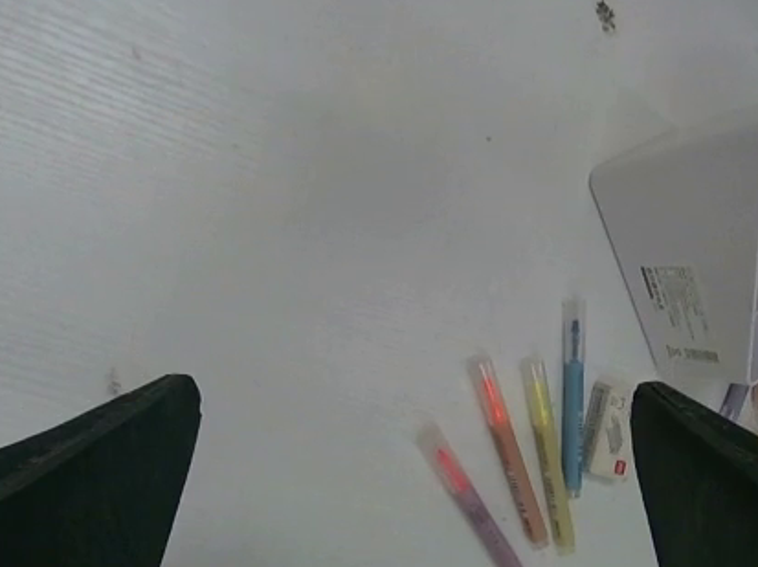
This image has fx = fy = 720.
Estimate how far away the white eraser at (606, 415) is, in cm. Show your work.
Real span: about 6.0 cm
Opposite edges: (606, 378), (606, 479)
Span in the image = 479 - 378 = 101 px
Distance from the camera = focal length * real span / span in the image = 720 * 6.0 / 101 = 42.8 cm
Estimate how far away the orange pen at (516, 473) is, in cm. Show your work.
Real span: about 11.8 cm
Opposite edges: (476, 359), (543, 548)
Span in the image = sqrt((543 - 476)^2 + (548 - 359)^2) = 201 px
Distance from the camera = focal length * real span / span in the image = 720 * 11.8 / 201 = 42.3 cm
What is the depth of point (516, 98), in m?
0.417
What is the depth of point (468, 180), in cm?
40.2
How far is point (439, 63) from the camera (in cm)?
39.5
